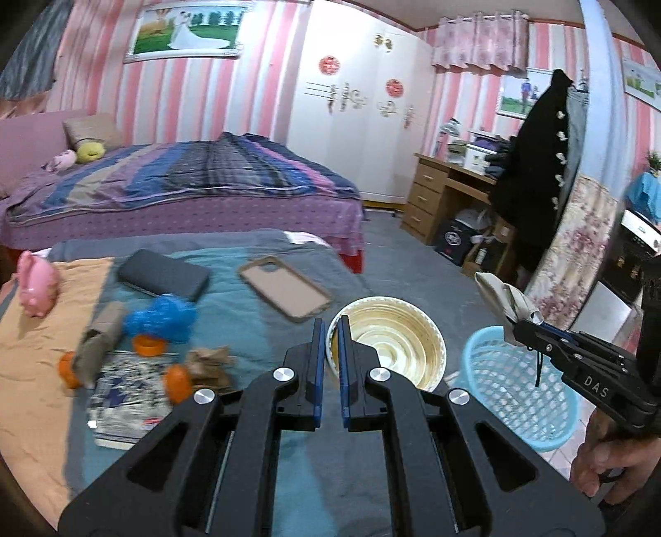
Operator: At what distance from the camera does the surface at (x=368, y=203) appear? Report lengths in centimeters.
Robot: 269.9
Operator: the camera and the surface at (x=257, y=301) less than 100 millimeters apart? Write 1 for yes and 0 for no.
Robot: 0
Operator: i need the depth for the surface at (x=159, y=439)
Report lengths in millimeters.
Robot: 43
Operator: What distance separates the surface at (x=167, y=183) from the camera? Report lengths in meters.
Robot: 0.771
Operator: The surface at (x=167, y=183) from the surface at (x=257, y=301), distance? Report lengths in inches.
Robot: 29.5
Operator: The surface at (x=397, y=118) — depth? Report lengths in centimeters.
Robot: 231.9
